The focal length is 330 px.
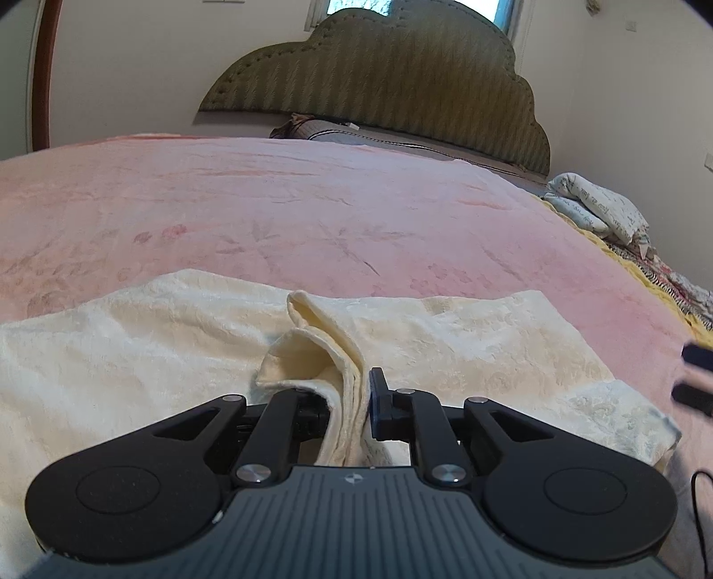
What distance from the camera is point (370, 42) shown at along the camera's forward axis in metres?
1.069

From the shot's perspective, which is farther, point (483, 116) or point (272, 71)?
point (483, 116)

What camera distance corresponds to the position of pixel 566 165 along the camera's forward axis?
174.7 centimetres

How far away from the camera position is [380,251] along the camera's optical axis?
29.2 centimetres

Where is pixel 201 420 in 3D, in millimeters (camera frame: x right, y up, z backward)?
(-42, -33, -81)

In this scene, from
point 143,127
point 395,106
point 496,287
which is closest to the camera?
point 496,287

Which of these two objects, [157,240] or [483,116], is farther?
[483,116]

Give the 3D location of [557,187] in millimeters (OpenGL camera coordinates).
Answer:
(653, 362, -882)

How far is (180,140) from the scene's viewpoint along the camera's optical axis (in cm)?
45.4

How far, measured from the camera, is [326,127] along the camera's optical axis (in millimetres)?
1032

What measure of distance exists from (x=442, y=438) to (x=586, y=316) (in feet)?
1.010

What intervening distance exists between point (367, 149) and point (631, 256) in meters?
0.808

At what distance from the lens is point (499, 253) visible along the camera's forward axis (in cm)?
35.3

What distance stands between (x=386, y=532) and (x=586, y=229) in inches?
39.23

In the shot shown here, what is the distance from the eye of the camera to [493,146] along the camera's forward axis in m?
1.571

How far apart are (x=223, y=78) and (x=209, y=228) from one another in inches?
44.40

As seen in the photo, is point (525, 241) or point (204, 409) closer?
point (204, 409)

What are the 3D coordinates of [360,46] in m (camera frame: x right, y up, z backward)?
(0.025, 1.033, -1.070)

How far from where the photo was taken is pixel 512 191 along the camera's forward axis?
2.214ft

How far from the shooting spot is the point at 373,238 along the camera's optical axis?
31.1 cm

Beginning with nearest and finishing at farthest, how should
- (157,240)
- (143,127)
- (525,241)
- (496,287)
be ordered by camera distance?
1. (157,240)
2. (496,287)
3. (525,241)
4. (143,127)

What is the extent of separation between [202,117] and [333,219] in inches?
44.99

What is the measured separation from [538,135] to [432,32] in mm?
944
